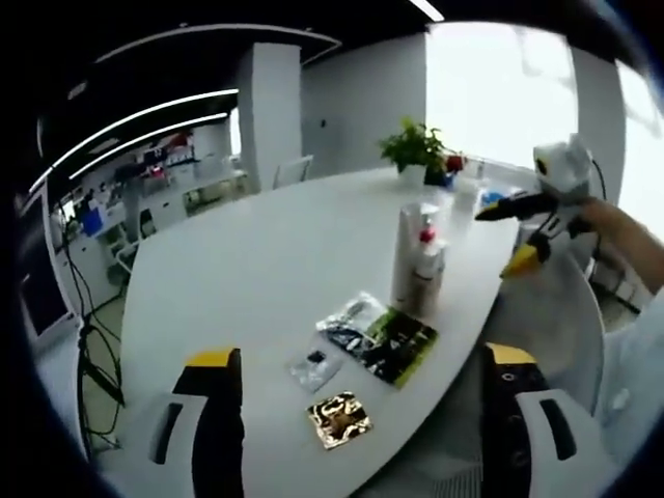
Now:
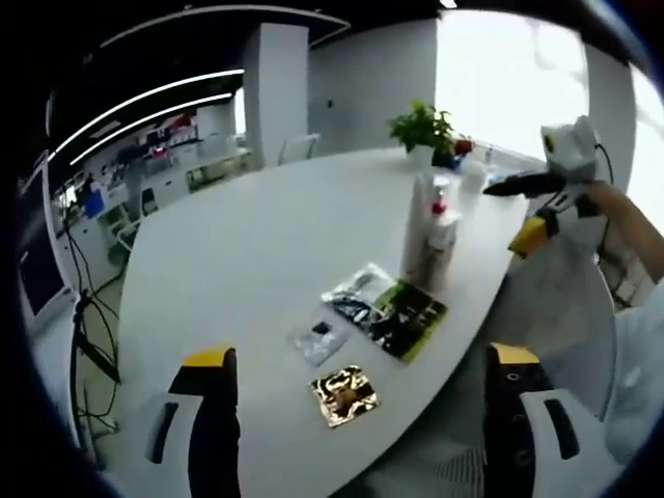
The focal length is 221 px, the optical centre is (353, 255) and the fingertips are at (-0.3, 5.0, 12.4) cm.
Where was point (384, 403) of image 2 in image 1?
[377, 426]
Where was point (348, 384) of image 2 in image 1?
[342, 410]
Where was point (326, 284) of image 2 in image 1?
[320, 312]
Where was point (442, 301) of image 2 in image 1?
[433, 326]
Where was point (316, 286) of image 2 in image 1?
[311, 313]
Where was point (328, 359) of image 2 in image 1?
[323, 386]
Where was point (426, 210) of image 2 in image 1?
[414, 239]
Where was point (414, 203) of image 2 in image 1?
[401, 234]
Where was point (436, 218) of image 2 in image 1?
[423, 246]
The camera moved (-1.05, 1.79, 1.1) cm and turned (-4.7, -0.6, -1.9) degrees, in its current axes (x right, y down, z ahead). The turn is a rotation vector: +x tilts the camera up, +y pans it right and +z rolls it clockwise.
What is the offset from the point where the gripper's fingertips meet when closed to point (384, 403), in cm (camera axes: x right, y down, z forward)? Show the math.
Same point in image 1: (377, 426)
Lens distortion: too large to triangulate
Depth ≈ 19.9 cm
Right of the camera ≈ 3.3 cm
Down from the camera ≈ 15.9 cm
From the fingertips = (right, down, depth) − fingertips = (3.3, 15.9, 19.9) − (-0.3, 5.0, 12.4) = (3.6, 10.9, 7.5) cm
Between the fingers? no
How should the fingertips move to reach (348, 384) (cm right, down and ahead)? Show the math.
Same point in image 1: (342, 410)
Lens distortion: too large to triangulate
Depth ≈ 21.8 cm
Right of the camera ≈ -0.6 cm
Down from the camera ≈ 14.5 cm
From the fingertips = (right, down, depth) − fingertips = (-0.6, 14.5, 21.8) − (-0.3, 5.0, 12.4) = (-0.3, 9.5, 9.4) cm
Between the fingers? no
